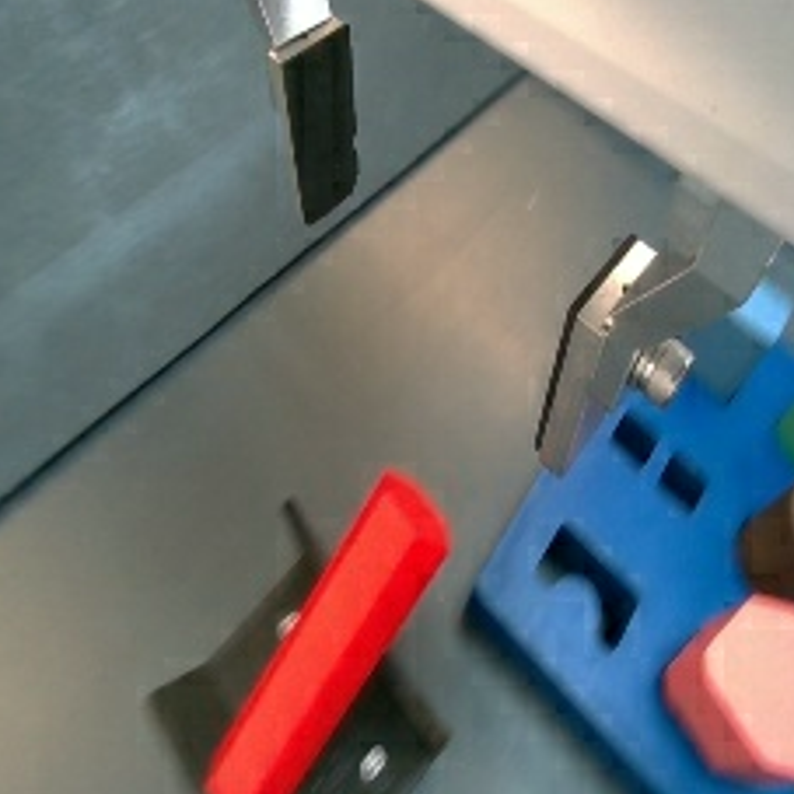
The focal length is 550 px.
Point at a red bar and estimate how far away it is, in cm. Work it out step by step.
Location: (400, 540)
Edge pixels: (284, 636), (362, 683)
Span in pixels = √((362 - 284)² + (683 - 636)²) = 91 px
Physical span ≈ 4.0 cm
Depth = focal length × physical span / span in pixels = 550 × 4.0 / 91 = 24.2 cm
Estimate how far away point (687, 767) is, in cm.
26.6
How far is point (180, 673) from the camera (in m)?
0.32
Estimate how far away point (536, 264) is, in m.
0.44
